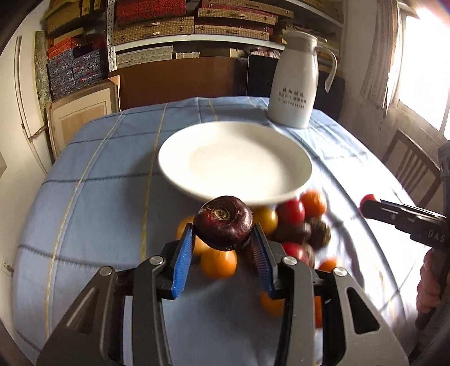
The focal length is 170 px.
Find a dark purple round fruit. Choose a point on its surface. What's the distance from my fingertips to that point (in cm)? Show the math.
Where the fingertips would meet: at (222, 230), depth ~ 13.1 cm
Dark purple round fruit: at (225, 222), depth ~ 11.3 cm
Ahead = object depth - fingertip depth = 11.3 - 13.1 = -1.8 cm
Right of the fingertips ~ 0.2 cm
Down from the fingertips ~ -1.0 cm
Distance = sqrt(ahead**2 + right**2 + down**2) = sqrt((-1.8)**2 + 0.2**2 + (-1.0)**2) = 2.1 cm
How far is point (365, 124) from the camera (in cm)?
104.5
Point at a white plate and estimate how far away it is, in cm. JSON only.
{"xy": [196, 146], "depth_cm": 33.6}
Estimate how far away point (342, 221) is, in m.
0.225
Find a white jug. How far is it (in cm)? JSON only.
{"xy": [294, 82], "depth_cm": 37.9}
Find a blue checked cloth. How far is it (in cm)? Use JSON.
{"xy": [98, 180], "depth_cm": 26.2}
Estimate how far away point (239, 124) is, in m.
0.378
